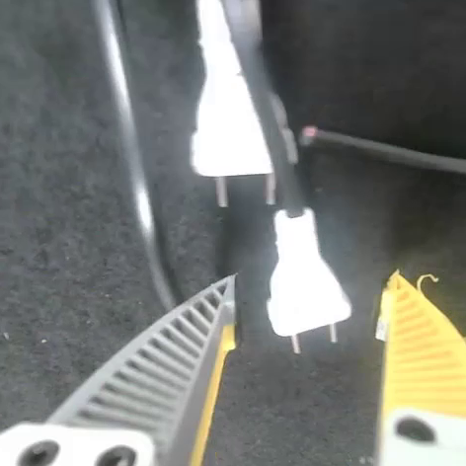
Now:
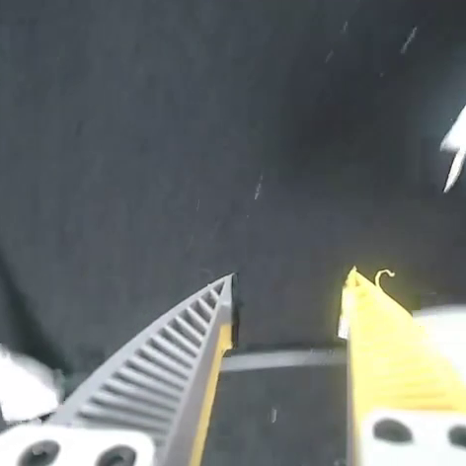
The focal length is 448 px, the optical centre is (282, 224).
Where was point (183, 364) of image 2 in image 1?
on the gripper
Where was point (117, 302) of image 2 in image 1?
[435, 41]
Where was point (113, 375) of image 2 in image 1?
on the gripper
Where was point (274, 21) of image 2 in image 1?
out of view
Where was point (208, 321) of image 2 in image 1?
on the gripper
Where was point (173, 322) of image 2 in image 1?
on the gripper
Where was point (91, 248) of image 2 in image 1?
out of view
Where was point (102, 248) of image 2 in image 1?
out of view
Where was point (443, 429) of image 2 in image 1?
on the gripper
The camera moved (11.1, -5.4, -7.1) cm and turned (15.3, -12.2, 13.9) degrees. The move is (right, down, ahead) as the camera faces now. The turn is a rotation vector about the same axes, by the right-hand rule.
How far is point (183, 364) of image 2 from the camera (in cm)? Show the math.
Same point in image 1: it moves with the camera, so can't triangulate
Estimated depth ≈ 9.2 cm
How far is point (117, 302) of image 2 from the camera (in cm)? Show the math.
Same point in image 1: (435, 41)
Lens distortion: small
Without the rotation = (435, 41) rotated by (-15.3, 12.2, -13.9) degrees = (496, 117)
Shift in x = 496 - 117 = 379 px
Pixels from centre = 496 - 282 = 214 px
Depth = (focal length · move right - pixels from centre · move ahead) / shift = (448 · 11.1 - 214 · (-7.1)) / 379 = (4972.8 - (-1519.4)) / 379 = 6492.2 / 379 = 17.1 cm
